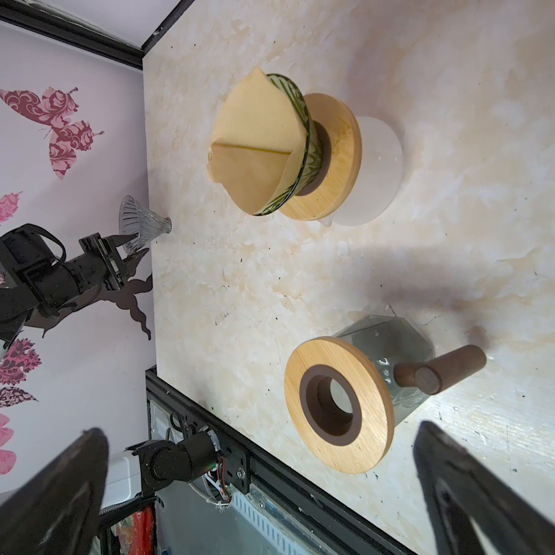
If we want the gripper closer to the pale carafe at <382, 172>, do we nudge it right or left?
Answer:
right
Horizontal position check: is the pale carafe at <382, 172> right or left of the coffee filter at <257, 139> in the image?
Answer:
right
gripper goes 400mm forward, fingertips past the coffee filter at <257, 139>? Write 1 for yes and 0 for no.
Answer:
1
